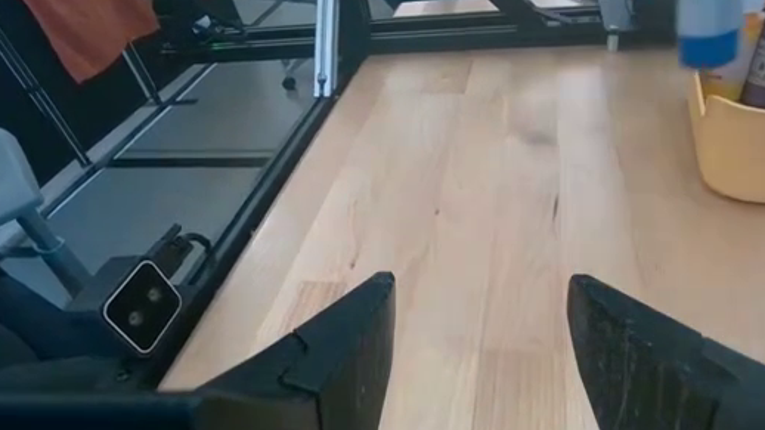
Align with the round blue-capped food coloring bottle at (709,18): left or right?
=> right
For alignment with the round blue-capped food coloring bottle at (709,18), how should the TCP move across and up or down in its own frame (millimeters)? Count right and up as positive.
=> (144, 69)
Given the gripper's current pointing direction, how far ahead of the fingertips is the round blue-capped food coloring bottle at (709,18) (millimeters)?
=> 203
